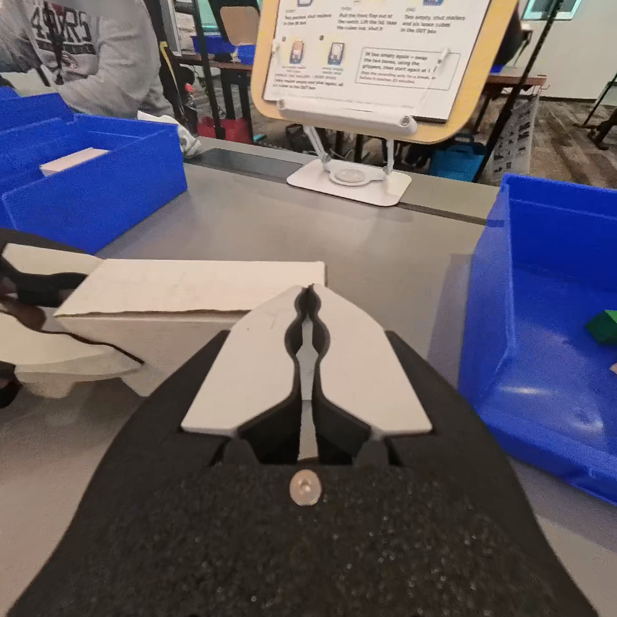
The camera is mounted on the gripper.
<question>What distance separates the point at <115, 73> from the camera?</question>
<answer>85.5 centimetres from the camera.</answer>
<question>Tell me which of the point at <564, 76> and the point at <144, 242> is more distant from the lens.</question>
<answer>The more distant is the point at <564, 76>.</answer>
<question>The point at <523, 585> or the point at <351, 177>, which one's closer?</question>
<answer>The point at <523, 585>, it seems.</answer>
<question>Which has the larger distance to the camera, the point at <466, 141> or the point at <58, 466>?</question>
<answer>The point at <466, 141> is the more distant one.</answer>
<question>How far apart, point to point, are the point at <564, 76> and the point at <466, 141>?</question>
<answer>The distance is about 424.6 centimetres.</answer>
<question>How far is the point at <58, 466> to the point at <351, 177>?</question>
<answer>The distance is about 57.0 centimetres.</answer>
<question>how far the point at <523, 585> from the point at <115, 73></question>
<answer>I'd say 133.6 centimetres.</answer>
